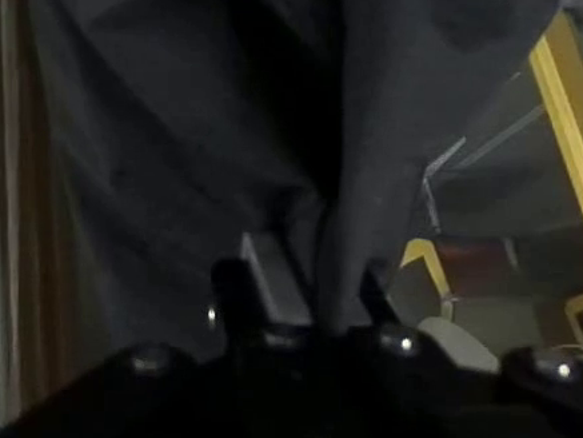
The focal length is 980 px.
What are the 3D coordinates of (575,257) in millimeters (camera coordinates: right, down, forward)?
(1196, 160, 4440)

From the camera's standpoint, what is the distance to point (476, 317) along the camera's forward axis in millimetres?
4150

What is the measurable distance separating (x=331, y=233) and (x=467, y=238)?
4.21 metres

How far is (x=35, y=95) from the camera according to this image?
40.2cm

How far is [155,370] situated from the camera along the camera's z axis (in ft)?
0.38

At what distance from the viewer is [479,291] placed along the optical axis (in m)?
4.21

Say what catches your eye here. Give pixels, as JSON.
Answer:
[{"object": "dark coat", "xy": [204, 39]}]

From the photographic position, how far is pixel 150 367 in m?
0.12

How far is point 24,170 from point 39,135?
0.02 meters

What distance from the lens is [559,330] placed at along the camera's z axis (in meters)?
4.29

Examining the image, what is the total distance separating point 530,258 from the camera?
14.360ft

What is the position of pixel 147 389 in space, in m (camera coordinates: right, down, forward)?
(-0.017, 0.020, 0.114)

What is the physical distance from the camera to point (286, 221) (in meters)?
0.16
